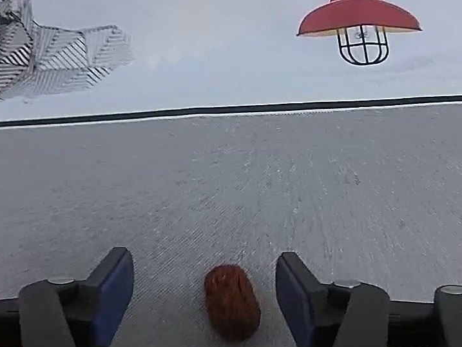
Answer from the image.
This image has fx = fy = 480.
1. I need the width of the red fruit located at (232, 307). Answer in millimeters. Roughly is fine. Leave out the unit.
21
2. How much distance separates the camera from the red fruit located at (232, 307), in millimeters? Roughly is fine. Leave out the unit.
190
